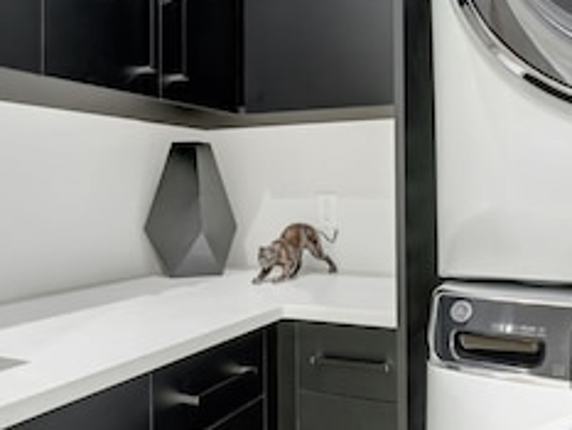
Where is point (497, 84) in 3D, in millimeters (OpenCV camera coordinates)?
(280, -173, 865)

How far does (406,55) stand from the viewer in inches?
40.7

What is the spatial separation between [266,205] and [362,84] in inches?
25.0

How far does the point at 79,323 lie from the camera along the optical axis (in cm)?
137

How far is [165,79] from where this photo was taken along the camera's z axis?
155 cm

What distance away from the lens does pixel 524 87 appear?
84 centimetres

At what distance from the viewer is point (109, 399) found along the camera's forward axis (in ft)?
3.53

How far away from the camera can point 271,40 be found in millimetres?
1779

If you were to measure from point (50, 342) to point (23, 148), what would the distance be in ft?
2.04

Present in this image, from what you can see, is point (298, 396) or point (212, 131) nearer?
point (298, 396)

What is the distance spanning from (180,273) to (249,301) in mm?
403

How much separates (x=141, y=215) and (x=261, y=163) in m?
0.42

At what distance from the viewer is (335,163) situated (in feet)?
6.70

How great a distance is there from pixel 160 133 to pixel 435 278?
121 centimetres

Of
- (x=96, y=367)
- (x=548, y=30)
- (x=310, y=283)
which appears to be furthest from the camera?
(x=310, y=283)

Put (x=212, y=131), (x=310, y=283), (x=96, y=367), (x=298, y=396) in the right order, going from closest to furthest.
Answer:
(x=96, y=367)
(x=298, y=396)
(x=310, y=283)
(x=212, y=131)

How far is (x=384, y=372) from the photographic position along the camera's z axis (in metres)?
1.41

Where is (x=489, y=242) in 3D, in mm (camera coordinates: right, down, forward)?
(276, 35, 889)

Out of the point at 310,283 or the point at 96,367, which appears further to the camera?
the point at 310,283

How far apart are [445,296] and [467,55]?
0.33 meters

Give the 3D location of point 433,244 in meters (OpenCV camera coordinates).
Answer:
(0.25, 0.05, 1.11)

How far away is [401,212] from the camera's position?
105cm

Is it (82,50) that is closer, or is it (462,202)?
(462,202)
